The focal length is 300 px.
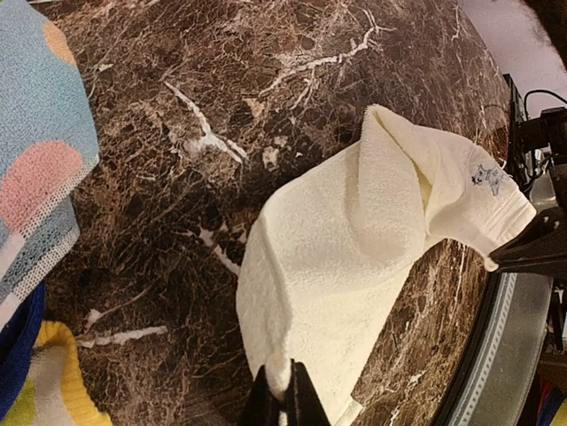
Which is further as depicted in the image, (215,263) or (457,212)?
(457,212)

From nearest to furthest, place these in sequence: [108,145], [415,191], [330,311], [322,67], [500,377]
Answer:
[108,145]
[330,311]
[415,191]
[322,67]
[500,377]

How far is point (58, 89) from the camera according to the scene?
10.8 centimetres

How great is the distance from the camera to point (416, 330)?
25.7 centimetres

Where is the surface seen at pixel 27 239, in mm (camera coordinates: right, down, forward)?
(-99, 10, 93)

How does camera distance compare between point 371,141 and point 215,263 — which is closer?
point 215,263

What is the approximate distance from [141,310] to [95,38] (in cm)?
16.6

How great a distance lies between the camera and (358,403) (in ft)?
0.702

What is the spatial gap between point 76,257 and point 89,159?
53 mm

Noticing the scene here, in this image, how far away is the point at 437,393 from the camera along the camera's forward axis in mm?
274

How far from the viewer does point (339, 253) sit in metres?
0.186

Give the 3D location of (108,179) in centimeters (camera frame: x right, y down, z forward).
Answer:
(-9.0, -1.9, 14.7)

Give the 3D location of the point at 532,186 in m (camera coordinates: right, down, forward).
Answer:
(0.549, -0.059, 0.489)

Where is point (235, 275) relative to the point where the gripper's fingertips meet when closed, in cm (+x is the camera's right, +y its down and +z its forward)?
(-2.7, -1.8, 8.4)

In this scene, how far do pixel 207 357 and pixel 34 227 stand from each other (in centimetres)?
11.9

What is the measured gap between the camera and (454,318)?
0.294m

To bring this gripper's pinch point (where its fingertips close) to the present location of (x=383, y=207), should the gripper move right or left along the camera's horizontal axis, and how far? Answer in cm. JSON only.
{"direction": "right", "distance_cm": 6.9}

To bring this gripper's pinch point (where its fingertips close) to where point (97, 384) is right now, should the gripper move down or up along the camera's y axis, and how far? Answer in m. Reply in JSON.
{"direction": "down", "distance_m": 0.040}

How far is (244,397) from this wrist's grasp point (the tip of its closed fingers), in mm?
103

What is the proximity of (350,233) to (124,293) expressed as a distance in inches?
5.53

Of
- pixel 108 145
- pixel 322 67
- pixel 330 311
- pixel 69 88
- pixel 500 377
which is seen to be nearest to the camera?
pixel 69 88

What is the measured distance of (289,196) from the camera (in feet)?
0.617

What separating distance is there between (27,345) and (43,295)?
1.05 inches

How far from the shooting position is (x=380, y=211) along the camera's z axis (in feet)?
0.637

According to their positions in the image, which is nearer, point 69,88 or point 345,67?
point 69,88

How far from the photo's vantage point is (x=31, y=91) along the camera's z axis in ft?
0.317

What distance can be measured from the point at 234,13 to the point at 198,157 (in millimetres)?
119
